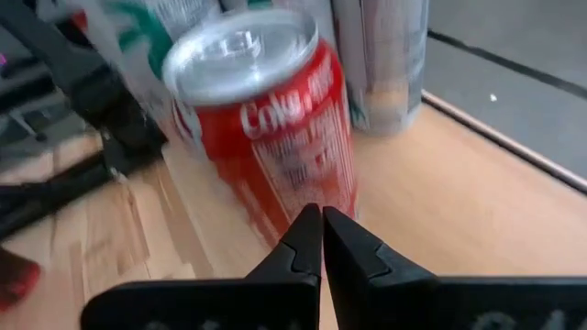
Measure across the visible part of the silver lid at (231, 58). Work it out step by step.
True size ≈ 5.0 cm
Opposite edges: (166, 84), (316, 27)
Size in the image = √((316 - 166)² + (84 - 27)²) = 160 px
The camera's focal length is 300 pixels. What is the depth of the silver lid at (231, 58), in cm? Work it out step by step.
Depth = focal length × true size / size in the image = 300 × 5.0 / 160 = 9.4 cm
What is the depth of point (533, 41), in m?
1.656
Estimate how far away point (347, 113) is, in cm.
11.4
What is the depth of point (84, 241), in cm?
41.8
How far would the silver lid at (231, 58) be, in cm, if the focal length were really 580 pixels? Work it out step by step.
Depth = focal length × true size / size in the image = 580 × 5.0 / 160 = 18.1 cm
